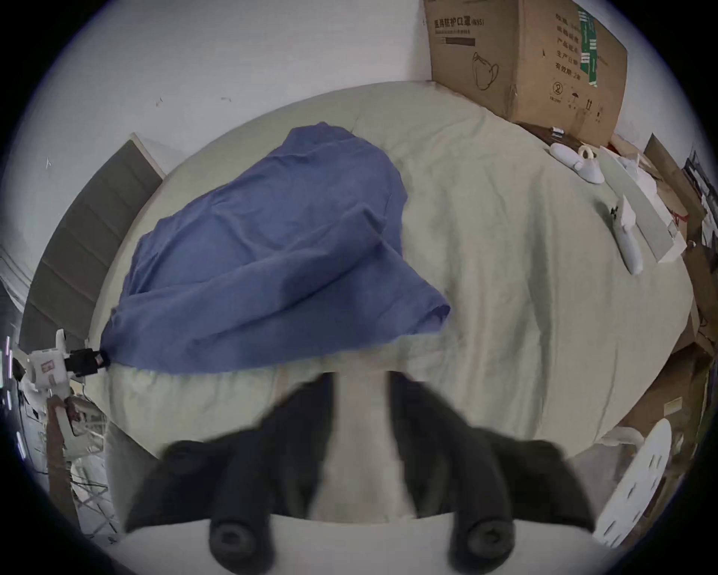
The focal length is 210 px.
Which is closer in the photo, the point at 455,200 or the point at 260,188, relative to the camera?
the point at 455,200

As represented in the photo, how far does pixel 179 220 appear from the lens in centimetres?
33.9

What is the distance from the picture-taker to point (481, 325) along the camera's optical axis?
0.508ft

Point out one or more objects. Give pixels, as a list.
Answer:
- shirt [264,252]

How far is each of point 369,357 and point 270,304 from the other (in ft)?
0.313

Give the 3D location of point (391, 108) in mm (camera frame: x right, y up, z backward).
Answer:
(81, 445, -402)

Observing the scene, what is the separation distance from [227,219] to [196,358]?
0.206 m

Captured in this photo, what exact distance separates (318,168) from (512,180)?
11.23 inches

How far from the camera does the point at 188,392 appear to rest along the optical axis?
0.562 ft

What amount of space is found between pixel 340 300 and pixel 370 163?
211 millimetres

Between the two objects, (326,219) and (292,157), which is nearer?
(326,219)

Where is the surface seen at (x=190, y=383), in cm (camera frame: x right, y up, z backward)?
(-19.1, -10.9, -17.5)

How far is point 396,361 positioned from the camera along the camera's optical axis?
0.515 ft

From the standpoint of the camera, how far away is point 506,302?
0.158 metres

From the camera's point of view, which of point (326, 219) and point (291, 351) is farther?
point (326, 219)

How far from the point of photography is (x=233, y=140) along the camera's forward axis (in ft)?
1.833

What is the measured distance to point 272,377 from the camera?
167 mm

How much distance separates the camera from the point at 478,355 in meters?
0.145
